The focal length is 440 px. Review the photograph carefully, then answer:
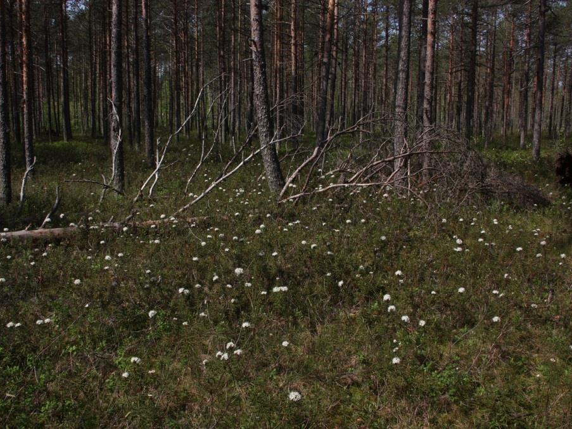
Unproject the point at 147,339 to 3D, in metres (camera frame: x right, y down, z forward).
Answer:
(-1.48, 1.34, 4.67)

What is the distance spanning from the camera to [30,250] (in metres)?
6.65

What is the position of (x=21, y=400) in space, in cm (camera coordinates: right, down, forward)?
(-224, 158, 368)

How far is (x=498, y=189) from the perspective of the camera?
957 cm

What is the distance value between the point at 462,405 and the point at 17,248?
6.59 metres

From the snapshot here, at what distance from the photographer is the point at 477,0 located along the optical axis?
73.2ft

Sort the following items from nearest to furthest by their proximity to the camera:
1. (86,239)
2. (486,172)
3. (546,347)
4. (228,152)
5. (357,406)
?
1. (357,406)
2. (546,347)
3. (86,239)
4. (486,172)
5. (228,152)

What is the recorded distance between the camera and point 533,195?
32.5 feet

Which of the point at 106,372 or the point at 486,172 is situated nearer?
the point at 106,372

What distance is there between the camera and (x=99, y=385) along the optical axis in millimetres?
3986

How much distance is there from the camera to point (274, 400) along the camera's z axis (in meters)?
3.71

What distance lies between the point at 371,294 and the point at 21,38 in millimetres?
19613

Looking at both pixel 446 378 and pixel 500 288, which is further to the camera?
pixel 500 288

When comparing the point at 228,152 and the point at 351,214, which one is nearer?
the point at 351,214

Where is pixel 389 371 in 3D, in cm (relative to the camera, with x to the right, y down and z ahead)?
(95, 144, 405)

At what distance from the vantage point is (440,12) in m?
26.8

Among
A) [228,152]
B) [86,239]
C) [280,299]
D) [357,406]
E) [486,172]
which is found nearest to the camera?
[357,406]

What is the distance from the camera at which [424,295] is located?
5.33 metres

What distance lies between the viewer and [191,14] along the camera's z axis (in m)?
26.1

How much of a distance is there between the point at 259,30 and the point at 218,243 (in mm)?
5282

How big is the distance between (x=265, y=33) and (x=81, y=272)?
96.9 feet

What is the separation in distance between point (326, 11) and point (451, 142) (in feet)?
29.2

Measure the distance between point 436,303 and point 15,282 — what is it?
5357mm
